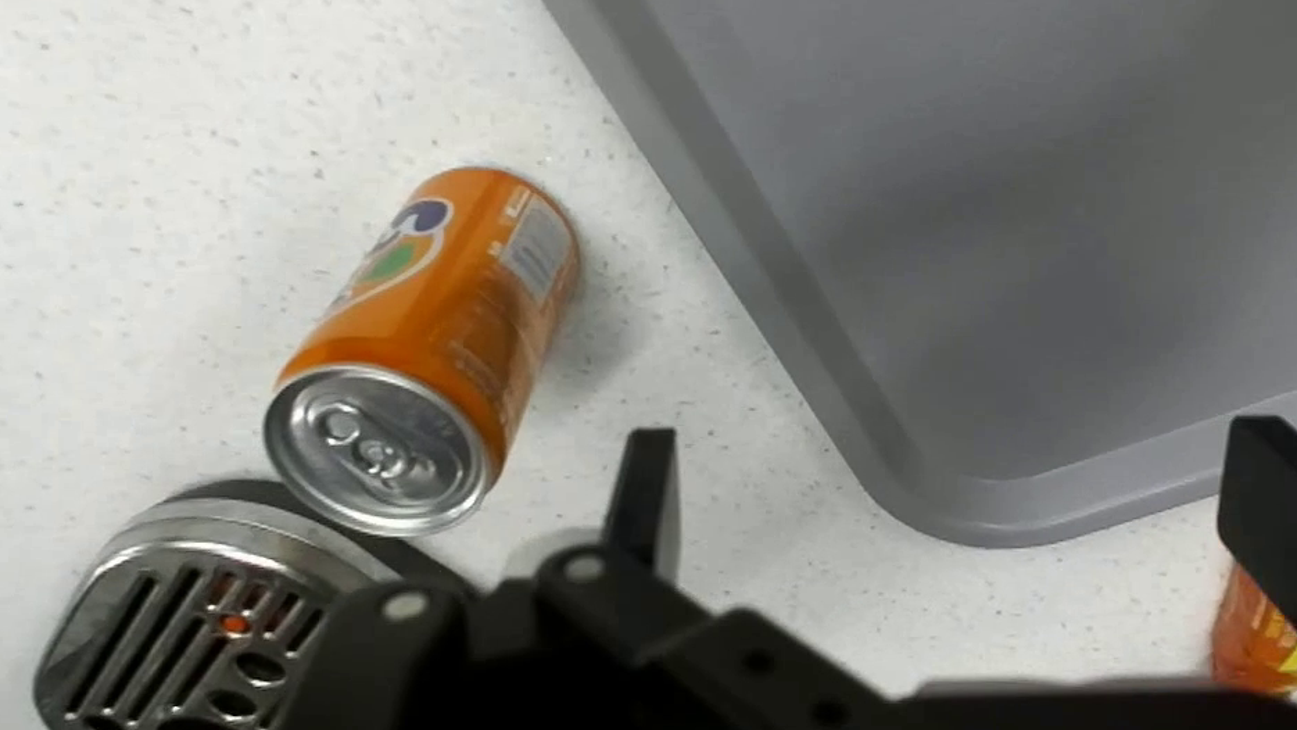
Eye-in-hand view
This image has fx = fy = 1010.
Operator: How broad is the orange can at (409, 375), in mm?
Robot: It's about 54 mm across.
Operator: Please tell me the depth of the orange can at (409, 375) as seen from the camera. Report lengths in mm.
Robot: 229 mm from the camera.
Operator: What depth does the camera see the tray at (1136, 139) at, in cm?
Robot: That's 29.0 cm.
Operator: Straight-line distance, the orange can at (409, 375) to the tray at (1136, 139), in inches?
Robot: approx 8.2 in
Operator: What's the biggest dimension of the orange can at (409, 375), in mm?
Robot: Around 109 mm, longest side.
